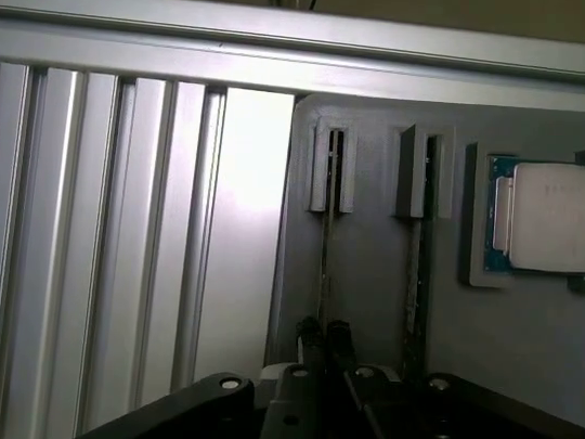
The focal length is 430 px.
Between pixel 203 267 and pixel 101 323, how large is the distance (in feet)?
0.169

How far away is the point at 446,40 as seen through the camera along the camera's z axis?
0.186 meters

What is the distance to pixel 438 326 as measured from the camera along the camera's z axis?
182 millimetres

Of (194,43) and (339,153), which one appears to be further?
(194,43)

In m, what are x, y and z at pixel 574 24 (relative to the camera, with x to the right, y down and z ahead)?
(0.710, -0.491, 1.060)

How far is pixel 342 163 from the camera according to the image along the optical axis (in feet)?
0.538

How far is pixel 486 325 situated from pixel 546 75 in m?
0.114

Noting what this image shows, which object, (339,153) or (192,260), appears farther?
(192,260)

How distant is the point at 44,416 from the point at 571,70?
10.93 inches

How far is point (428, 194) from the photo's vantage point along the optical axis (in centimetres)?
16.6

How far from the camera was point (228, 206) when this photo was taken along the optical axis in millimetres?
187

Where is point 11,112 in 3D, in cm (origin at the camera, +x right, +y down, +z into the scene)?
(-12.4, -4.7, 18.4)

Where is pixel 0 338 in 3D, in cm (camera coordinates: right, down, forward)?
(-12.8, 5.2, 18.5)

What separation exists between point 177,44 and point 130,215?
0.259ft

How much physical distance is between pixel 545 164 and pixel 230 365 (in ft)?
0.510

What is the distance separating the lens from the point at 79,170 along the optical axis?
0.185m

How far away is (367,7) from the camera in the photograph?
1050mm

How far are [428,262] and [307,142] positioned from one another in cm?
7.0

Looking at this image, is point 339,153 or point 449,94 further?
point 449,94

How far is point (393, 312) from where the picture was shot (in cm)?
18.2

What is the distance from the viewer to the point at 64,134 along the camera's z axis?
18.4 centimetres
